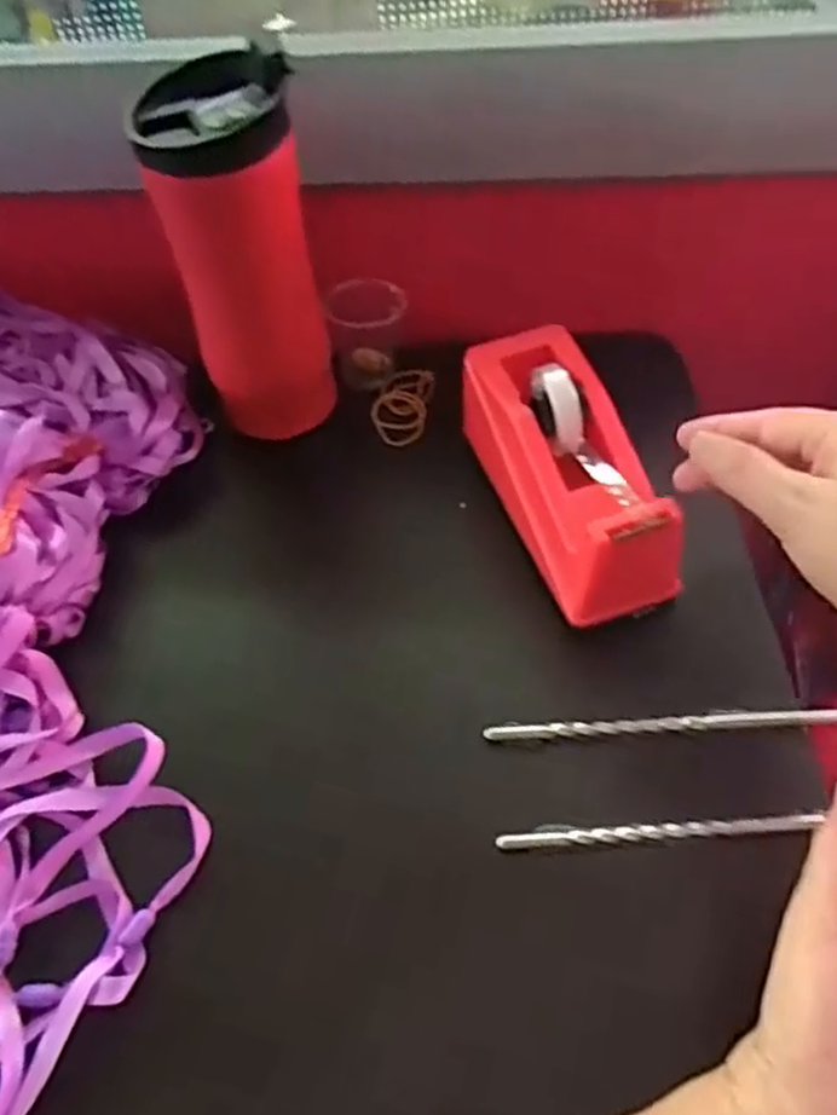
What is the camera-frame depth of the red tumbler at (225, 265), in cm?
44.9
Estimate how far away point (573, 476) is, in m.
0.408
